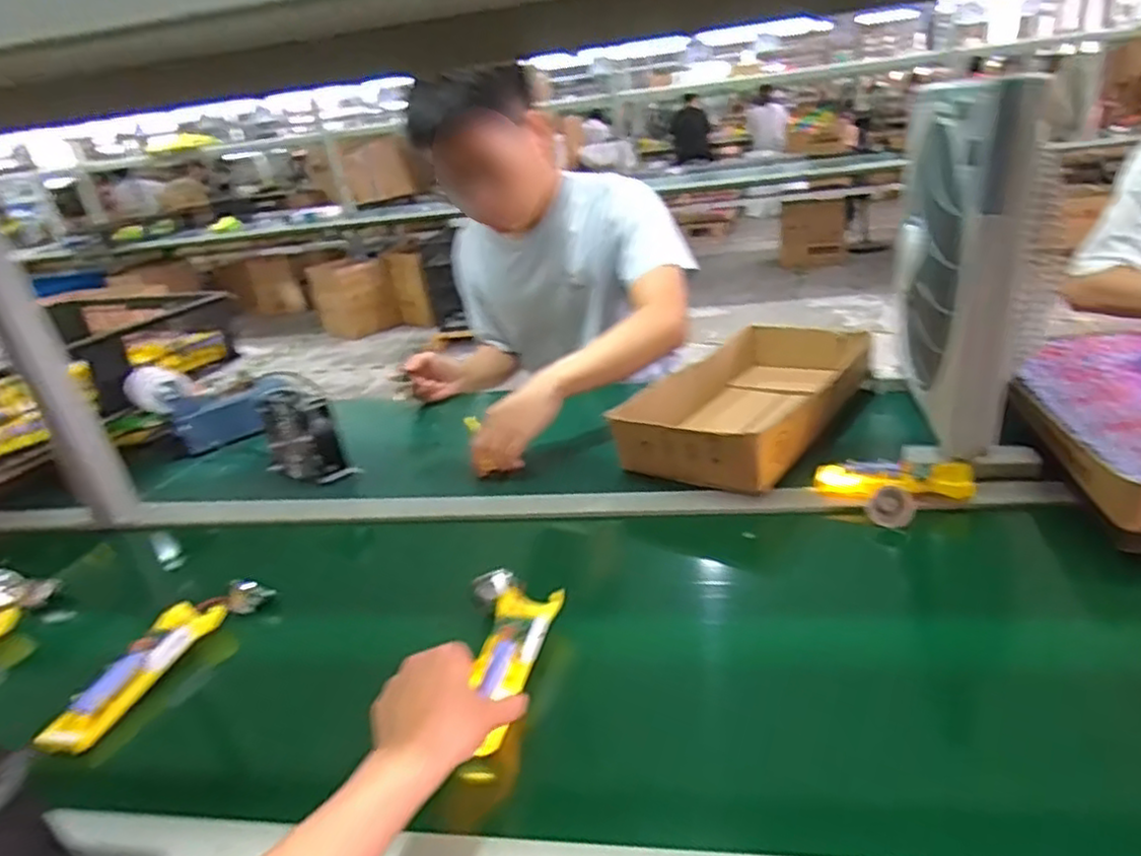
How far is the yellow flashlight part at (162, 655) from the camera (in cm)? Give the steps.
Edge pixels: (40, 750), (247, 580)
Actual size ≈ 26.4 cm
Size in pixels = √((247 − 40)² + (750 − 580)²) = 268 px
Focal length ≈ 690 px
Distance = focal length × actual size / size in pixels = 690 × 26.4 / 268 = 68.0 cm
